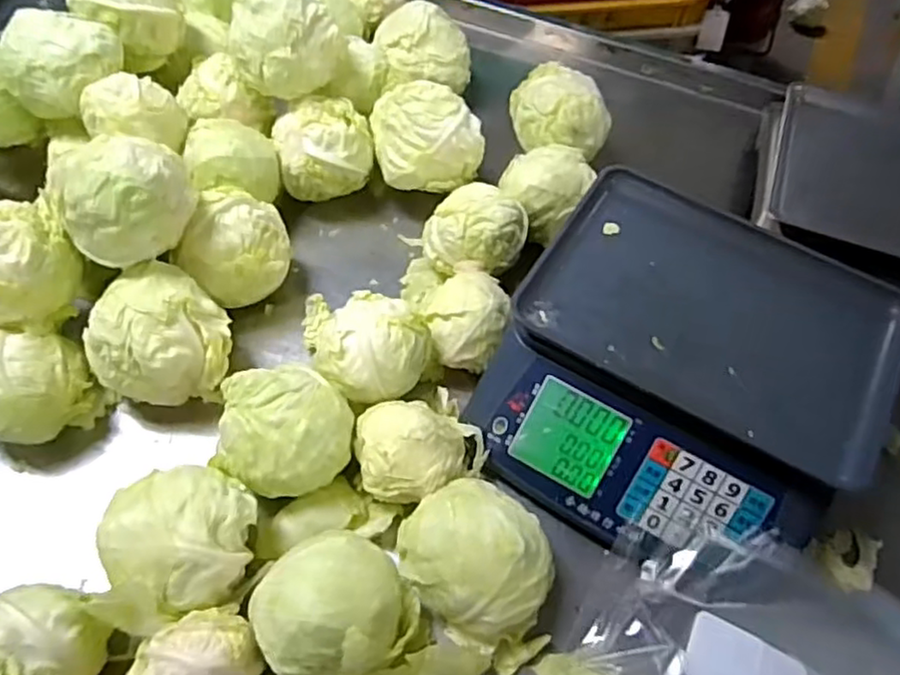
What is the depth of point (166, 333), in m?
0.61
